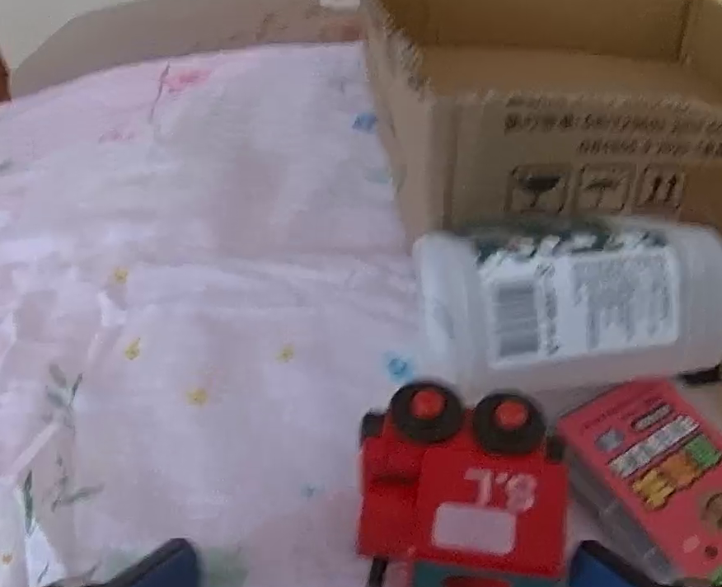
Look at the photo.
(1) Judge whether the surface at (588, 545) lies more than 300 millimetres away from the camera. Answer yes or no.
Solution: no
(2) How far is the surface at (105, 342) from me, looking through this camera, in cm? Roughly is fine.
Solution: ~21 centimetres
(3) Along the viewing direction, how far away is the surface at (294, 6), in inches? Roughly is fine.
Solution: ~21 inches
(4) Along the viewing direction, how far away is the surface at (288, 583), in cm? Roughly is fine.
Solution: ~14 centimetres
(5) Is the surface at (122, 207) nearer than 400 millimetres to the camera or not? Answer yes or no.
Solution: yes
